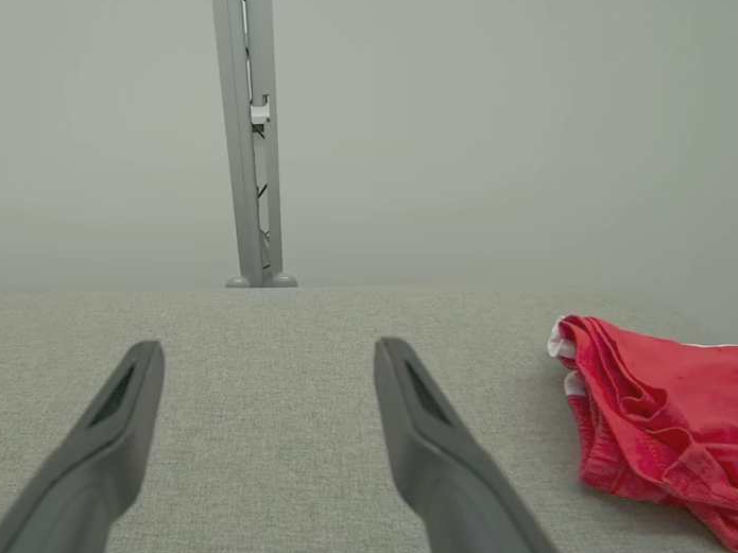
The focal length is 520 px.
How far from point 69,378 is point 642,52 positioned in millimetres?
748

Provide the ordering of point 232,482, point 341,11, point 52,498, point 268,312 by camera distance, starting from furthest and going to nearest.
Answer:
point 341,11 > point 268,312 > point 232,482 > point 52,498

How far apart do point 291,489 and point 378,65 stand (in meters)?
0.571

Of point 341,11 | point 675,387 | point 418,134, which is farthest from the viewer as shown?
point 418,134

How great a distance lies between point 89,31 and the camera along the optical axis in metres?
0.628

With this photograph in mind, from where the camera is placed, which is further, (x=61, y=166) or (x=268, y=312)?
(x=61, y=166)

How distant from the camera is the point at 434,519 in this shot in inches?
3.11

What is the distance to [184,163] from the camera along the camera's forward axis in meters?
0.711

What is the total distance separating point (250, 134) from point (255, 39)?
0.382 feet

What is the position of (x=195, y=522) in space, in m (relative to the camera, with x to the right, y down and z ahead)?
(-0.088, 0.127, 0.251)

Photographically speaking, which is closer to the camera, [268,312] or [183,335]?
[183,335]

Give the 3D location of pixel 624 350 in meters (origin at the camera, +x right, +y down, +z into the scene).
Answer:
(0.144, 0.044, 0.333)

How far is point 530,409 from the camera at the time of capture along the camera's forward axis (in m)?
0.355

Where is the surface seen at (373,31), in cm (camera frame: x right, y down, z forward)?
(0.1, -30.3, 67.8)

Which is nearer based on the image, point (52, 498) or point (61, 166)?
point (52, 498)

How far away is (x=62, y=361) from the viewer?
36.0cm

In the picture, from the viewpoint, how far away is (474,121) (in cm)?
73.9

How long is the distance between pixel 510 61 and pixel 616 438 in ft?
1.832

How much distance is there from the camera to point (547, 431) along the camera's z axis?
338 millimetres

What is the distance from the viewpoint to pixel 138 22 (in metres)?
0.632

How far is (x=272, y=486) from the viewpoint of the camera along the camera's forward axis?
0.276m

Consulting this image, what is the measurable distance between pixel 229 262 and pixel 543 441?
56.3 centimetres

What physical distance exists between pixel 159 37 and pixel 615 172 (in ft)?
2.059
